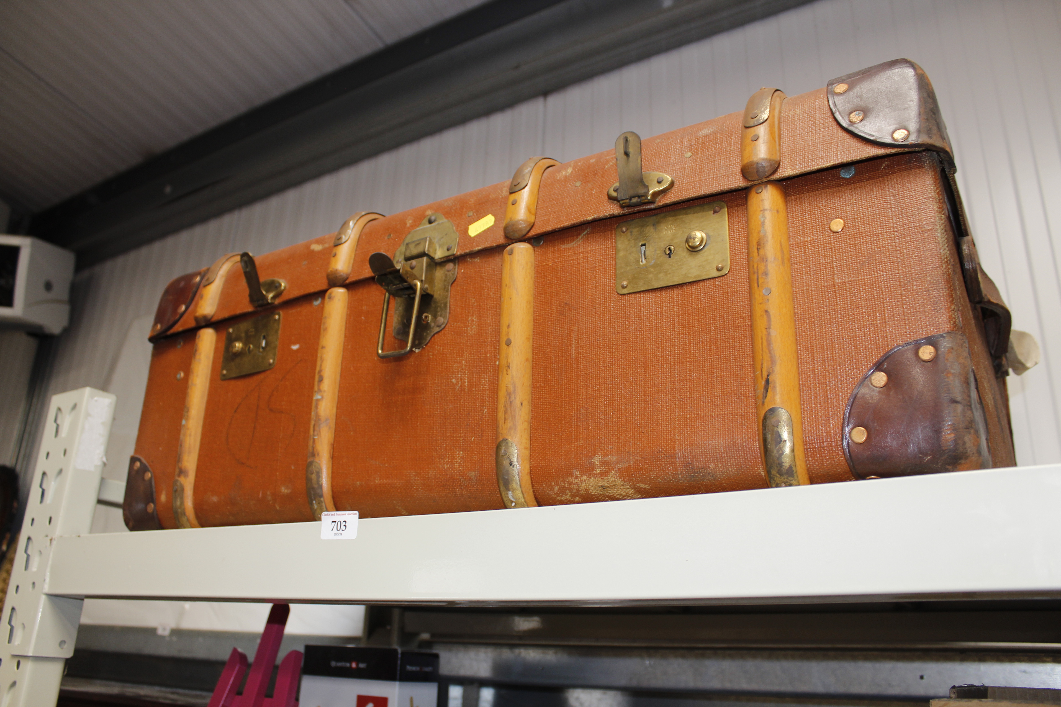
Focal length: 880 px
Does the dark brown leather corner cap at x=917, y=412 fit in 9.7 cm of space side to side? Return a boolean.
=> false
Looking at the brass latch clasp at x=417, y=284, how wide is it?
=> 9.3 cm
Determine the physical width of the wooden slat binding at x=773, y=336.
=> 3.6 cm
